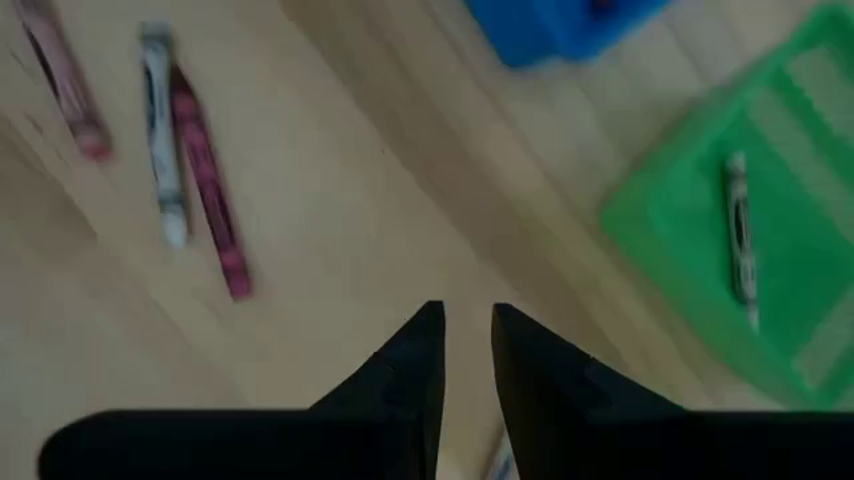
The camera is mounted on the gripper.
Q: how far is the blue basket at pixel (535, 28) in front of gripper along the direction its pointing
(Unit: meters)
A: 0.062 m
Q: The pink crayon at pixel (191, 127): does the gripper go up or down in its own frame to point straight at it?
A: up
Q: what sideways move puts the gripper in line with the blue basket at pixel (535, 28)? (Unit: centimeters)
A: 2.4 cm right
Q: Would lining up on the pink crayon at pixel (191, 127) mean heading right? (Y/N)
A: N
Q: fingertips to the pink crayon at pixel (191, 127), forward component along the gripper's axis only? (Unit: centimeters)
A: 7.4 cm
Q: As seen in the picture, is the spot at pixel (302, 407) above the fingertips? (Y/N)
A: N
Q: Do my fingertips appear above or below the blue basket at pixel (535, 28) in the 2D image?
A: below
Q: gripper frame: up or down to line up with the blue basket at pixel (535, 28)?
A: up
